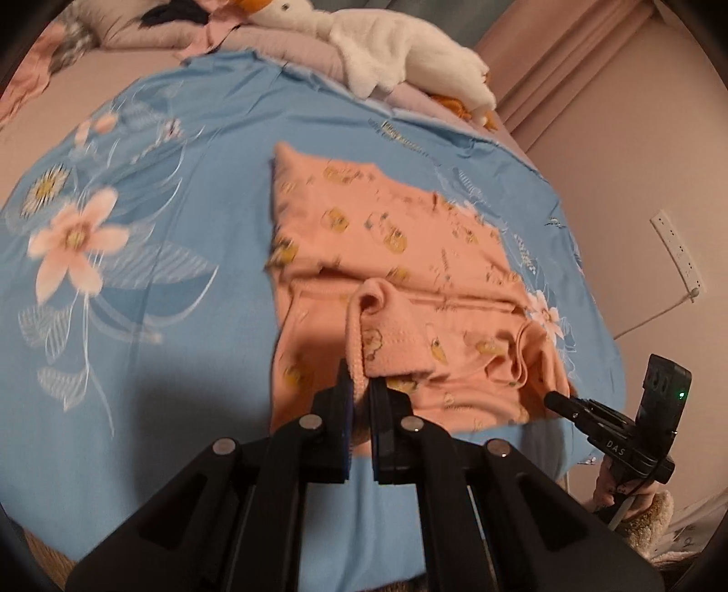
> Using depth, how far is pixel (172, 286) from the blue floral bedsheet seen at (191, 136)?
18.1 centimetres
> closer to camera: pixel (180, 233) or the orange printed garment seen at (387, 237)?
pixel (180, 233)
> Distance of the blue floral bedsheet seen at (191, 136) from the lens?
21.4 centimetres
